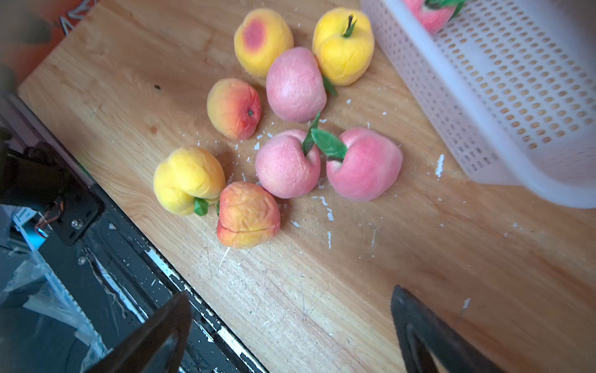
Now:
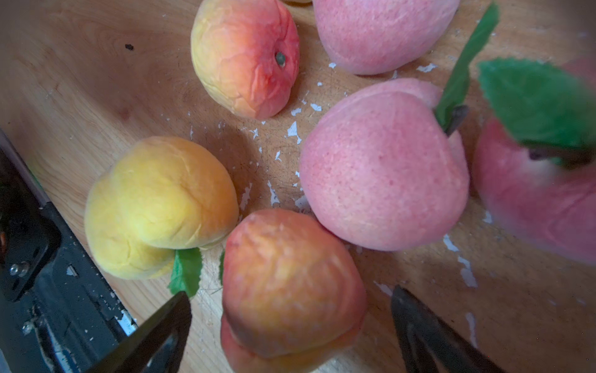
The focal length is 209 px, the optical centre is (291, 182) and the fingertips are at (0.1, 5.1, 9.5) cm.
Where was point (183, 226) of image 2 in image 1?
[202, 184]
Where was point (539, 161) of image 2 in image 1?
[335, 163]
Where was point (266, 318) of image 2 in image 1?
[236, 214]
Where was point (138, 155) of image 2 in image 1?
[183, 153]
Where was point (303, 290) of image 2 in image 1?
[251, 205]
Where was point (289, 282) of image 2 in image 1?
[246, 201]
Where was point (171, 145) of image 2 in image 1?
[197, 150]
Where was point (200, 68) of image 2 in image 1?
[211, 115]
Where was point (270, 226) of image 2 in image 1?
[240, 184]
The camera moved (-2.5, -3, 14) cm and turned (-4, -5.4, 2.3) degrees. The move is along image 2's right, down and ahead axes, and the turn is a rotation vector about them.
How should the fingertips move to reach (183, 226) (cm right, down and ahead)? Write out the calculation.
In image 1: (202, 184)
Lens distortion: small
With the camera's turn undone = (202, 184) rotated by (4, 5.4, -2.3) degrees = (224, 173)
Parallax in y = 173 − 226 = -53 px
Pixels from centre = 173 − 182 = -9 px
Depth = (focal length × move down − pixels from centre × move ahead) ÷ parallax = (209 × (-3) − (-9) × 14) ÷ (-53) = (-627 − (-126)) ÷ (-53) = -501 ÷ (-53) = 9.5 cm
Right of the camera = (x − centre x) × depth ÷ focal length = (183 − 291) × 9.5 ÷ 209 = -4.9 cm
Down from the camera = (y − centre y) × depth ÷ focal length = (226 − 182) × 9.5 ÷ 209 = 2.0 cm
From the fingertips = (right, down, depth) − fingertips = (-4.9, 2.0, 9.5) − (0.1, 5.1, 9.5) = (-5.0, -3.1, 0.0) cm
Would the fingertips close on that exact spot? no
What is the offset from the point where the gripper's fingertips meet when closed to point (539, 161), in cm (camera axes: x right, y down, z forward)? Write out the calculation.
In image 1: (335, 163)
Lens distortion: small
With the camera's turn undone = (335, 163) rotated by (4, 5.4, -2.3) degrees = (355, 145)
Parallax in x = 355 − 539 = -184 px
Pixels from centre = 355 − 291 = 64 px
Depth = (focal length × move right − pixels from centre × move ahead) ÷ parallax = (209 × (-2.5) − 64 × 14) ÷ (-184) = (-522.5 − 896) ÷ (-184) = -1418.5 ÷ (-184) = 7.7 cm
Right of the camera = (x − centre x) × depth ÷ focal length = (539 − 291) × 7.7 ÷ 209 = 9.1 cm
Down from the camera = (y − centre y) × depth ÷ focal length = (161 − 182) × 7.7 ÷ 209 = -0.8 cm
From the fingertips = (right, down, depth) − fingertips = (9.1, -0.8, 7.7) − (0.1, 5.1, 9.5) = (9.0, -5.9, -1.8) cm
Would the fingertips close on that exact spot? no
